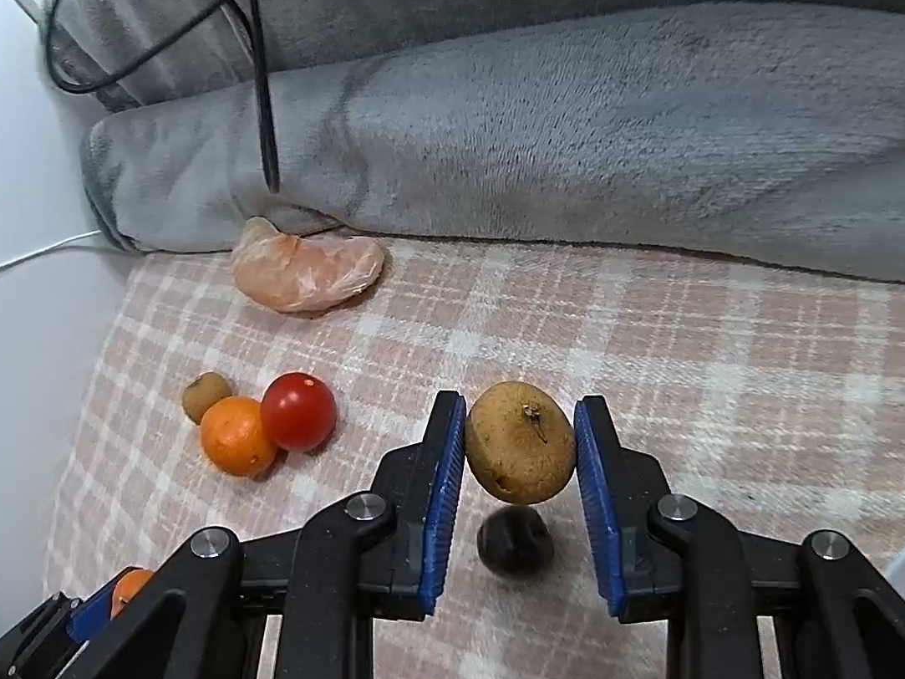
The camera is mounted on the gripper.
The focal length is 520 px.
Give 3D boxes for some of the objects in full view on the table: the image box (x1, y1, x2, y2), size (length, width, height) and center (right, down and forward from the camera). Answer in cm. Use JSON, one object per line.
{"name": "red tomato", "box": [261, 372, 337, 452], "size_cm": [3.3, 2.3, 2.5], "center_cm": [-6.1, 3.2, 20.5]}

